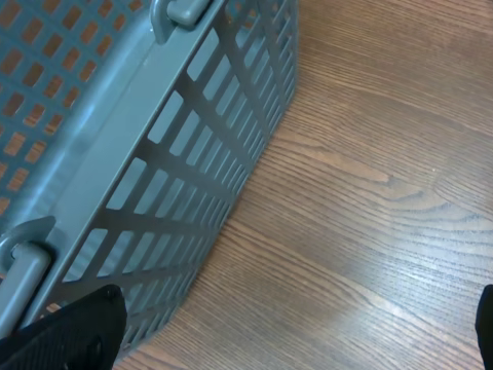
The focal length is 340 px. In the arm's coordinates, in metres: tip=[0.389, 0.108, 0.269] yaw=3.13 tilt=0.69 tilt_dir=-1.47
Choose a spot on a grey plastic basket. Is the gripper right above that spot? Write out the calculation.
Grey plastic basket: at (126, 101)
Spot straight below the gripper: (318, 275)
Error right in the image ≈ -0.068 m
Error up in the image ≈ 0.072 m
Image right, in the arm's axes = (cos(yaw), sin(yaw)) = (cos(3.13), sin(3.13)) = (-1.000, 0.012)
Image up, in the arm's axes = (-sin(yaw), cos(yaw)) = (-0.012, -1.000)
Move = error right × image right + error up × image up = -0.068 × (-1.000, 0.012) + 0.072 × (-0.012, -1.000) = (0.067, -0.073) m
New position = tip + move = (0.389, 0.108) + (0.067, -0.073) = (0.456, 0.035) m
Distance to move = √(0.067² + (-0.073)²) = 0.099 m
Lined up (within 0.02 m)? 0.099 ≥ 0.02, so no
